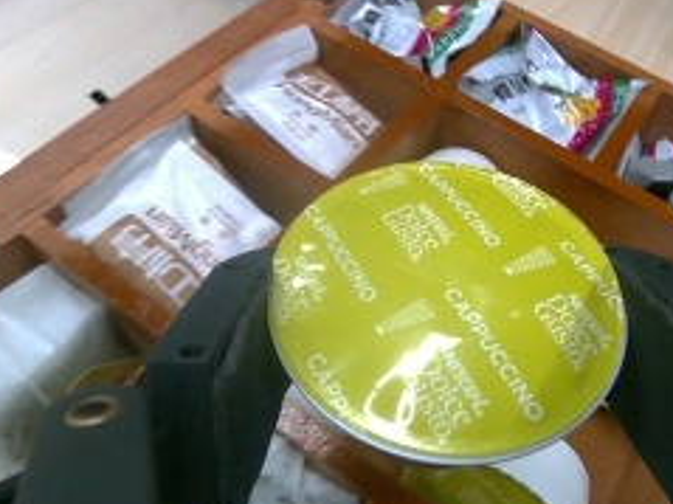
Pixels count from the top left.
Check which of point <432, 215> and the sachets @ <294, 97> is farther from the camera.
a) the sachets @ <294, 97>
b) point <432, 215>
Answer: a
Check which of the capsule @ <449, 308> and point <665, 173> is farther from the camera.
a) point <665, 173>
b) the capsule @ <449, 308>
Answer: a
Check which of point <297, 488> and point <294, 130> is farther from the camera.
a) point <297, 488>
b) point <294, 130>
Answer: b
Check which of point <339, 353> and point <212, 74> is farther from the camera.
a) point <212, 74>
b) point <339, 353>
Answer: a
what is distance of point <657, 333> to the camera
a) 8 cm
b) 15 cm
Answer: a
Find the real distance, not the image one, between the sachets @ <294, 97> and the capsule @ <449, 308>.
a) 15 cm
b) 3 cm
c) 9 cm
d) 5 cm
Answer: a
